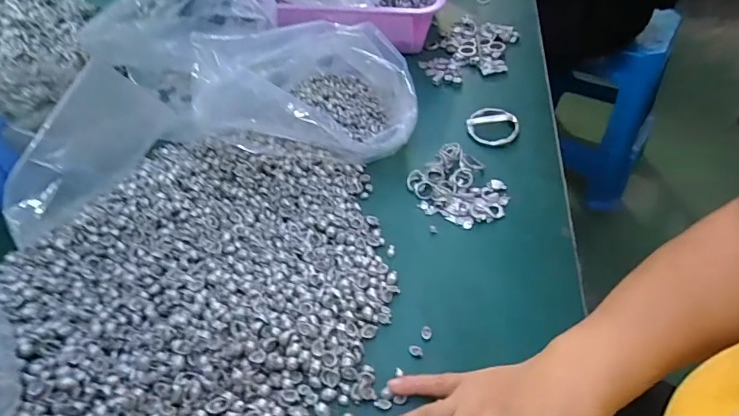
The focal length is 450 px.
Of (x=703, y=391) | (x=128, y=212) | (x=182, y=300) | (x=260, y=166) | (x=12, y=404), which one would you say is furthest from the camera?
(x=260, y=166)

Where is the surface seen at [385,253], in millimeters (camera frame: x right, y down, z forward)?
(15, 44, 435)

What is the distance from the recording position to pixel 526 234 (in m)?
0.441

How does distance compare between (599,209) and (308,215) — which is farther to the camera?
(599,209)

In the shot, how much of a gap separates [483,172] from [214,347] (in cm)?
31.6

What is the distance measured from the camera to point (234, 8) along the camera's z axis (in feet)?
2.000

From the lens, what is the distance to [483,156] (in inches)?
20.05

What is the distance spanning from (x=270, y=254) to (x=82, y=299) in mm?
160

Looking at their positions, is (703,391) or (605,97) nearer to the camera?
(703,391)

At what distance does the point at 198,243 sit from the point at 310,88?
9.58 inches

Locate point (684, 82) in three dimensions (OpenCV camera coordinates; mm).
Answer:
(944, -376, 1360)

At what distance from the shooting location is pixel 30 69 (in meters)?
0.633

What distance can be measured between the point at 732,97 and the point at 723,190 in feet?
0.964

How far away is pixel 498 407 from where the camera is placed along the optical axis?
0.298 metres

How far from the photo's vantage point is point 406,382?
33.9 cm

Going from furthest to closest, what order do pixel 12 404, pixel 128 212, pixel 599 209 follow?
pixel 599 209 → pixel 128 212 → pixel 12 404

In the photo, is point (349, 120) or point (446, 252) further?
point (349, 120)

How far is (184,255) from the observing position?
41.0 centimetres

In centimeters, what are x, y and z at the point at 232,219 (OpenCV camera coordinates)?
(-14.0, 1.2, 46.2)

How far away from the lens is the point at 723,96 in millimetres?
1341

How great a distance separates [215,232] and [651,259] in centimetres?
37.6

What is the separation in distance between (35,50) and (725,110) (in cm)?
168.4

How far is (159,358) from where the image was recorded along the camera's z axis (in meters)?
0.347
